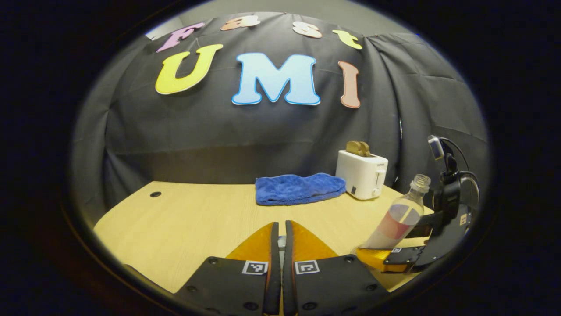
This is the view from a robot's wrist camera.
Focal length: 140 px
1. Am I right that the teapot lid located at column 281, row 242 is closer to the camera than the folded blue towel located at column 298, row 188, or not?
yes
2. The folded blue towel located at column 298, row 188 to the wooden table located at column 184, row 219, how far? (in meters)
0.392 m
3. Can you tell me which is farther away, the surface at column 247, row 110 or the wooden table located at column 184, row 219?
the surface at column 247, row 110
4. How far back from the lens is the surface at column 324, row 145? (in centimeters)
59.9 cm
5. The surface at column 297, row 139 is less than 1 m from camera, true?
yes
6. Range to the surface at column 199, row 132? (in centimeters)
48.7 cm
